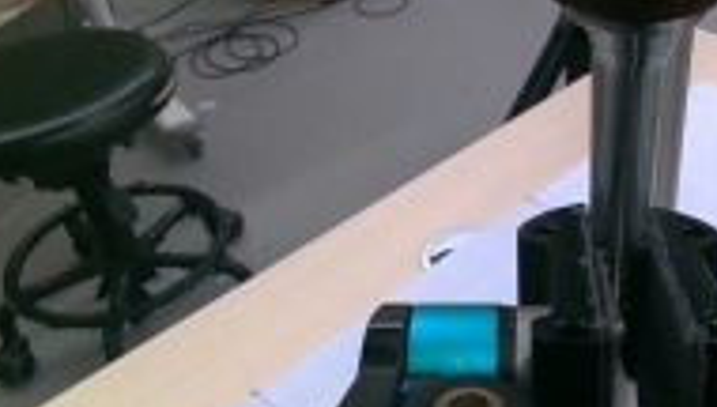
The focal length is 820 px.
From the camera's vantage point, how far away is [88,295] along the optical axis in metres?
1.472

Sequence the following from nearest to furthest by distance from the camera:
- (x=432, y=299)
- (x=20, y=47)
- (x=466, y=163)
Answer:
(x=432, y=299) → (x=466, y=163) → (x=20, y=47)

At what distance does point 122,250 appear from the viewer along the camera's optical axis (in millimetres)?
1298

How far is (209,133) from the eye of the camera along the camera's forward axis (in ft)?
6.120

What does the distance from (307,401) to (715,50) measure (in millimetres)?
458

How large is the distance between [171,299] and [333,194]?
1.309 ft

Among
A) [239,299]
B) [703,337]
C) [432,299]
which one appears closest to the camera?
[703,337]

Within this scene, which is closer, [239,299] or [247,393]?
[247,393]

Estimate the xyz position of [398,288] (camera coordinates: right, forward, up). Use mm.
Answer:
(24, 475, -49)

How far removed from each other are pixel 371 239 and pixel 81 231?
1.048m

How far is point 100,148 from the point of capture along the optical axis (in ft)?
3.640

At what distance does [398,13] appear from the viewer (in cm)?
221.5

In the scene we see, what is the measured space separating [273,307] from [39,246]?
3.964 feet

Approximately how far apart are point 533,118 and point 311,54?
5.023 feet

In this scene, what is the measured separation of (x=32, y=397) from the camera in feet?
4.439

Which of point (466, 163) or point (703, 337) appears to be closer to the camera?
point (703, 337)

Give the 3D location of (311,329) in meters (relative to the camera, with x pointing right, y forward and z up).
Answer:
(-0.023, 0.451, -0.068)

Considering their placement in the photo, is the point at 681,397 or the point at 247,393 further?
the point at 247,393

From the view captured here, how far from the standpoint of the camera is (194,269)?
54.67 inches

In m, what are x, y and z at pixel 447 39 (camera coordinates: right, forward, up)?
(0.227, 2.067, 0.410)

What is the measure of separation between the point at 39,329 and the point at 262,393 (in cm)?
115.7

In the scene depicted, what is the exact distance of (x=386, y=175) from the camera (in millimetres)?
1646

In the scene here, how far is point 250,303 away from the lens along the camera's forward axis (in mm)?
493
